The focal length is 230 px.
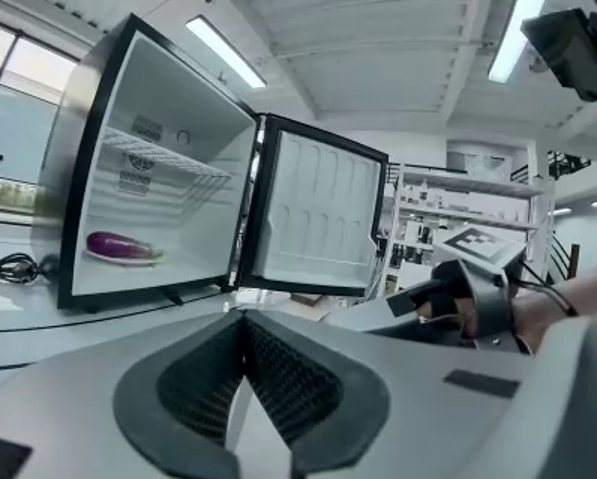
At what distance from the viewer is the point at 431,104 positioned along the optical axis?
2.778 m

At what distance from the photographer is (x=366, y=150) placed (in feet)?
2.238

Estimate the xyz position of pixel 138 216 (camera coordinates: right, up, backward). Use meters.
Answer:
(-0.416, 0.049, -0.498)

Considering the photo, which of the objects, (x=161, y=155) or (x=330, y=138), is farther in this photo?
(x=330, y=138)

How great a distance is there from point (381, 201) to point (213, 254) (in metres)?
0.535

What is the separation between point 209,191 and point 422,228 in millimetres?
2766

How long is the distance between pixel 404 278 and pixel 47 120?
4.113 metres

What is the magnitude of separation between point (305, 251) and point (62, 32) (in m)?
3.679

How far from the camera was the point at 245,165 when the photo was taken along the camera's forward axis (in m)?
0.559

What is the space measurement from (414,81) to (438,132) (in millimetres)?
893

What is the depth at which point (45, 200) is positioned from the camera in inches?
9.95

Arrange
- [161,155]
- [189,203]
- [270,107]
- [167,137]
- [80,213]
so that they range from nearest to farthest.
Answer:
[80,213], [161,155], [167,137], [189,203], [270,107]

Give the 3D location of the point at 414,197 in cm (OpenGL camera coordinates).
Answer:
(142.2, 46.7, -270.9)

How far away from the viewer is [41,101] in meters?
1.159

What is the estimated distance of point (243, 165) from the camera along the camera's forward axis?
1.834 ft

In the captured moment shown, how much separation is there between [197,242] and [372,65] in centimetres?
283.1

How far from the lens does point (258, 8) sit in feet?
4.799

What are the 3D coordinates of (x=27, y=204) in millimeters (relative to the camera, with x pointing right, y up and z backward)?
(-3019, 257, -1405)

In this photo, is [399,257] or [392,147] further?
[392,147]

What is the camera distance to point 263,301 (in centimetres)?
60.7

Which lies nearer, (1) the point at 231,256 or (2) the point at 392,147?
(1) the point at 231,256

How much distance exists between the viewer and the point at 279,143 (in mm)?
556

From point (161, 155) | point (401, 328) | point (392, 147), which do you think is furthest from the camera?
point (392, 147)
